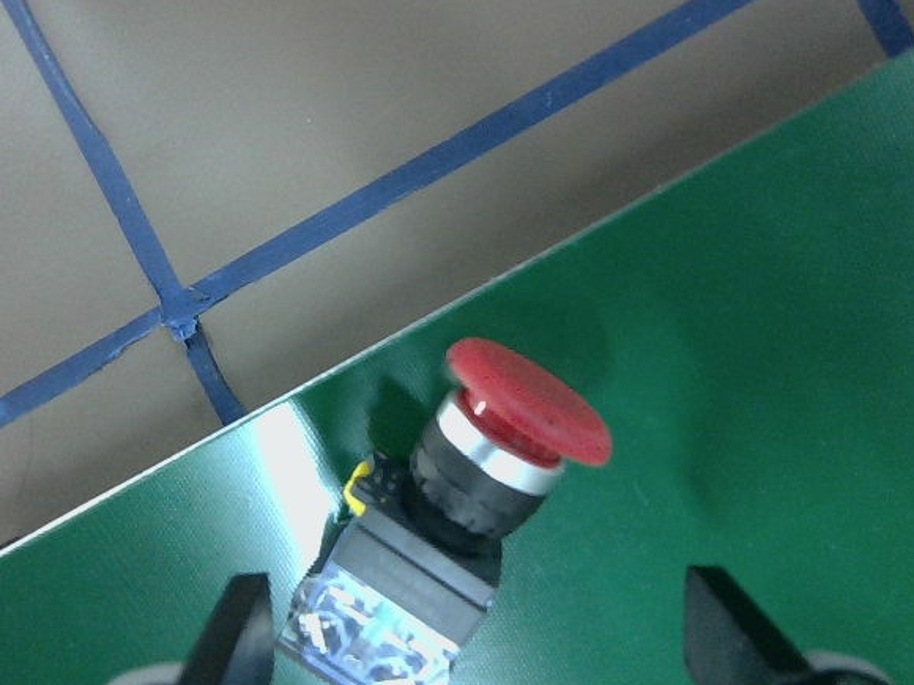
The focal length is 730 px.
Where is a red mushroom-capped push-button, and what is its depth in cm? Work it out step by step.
Position in the image: (533, 416)
Endpoints: (447, 358), (603, 462)
Apparent span = √((603 − 447)² + (462 − 358)²) = 187 px
Actual span ≈ 3.9 cm
Depth = focal length × actual span ÷ apparent span = 730 × 3.9 ÷ 187 = 15.2 cm
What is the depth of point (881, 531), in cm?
16.7
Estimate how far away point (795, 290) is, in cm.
16.6
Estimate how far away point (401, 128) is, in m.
0.244
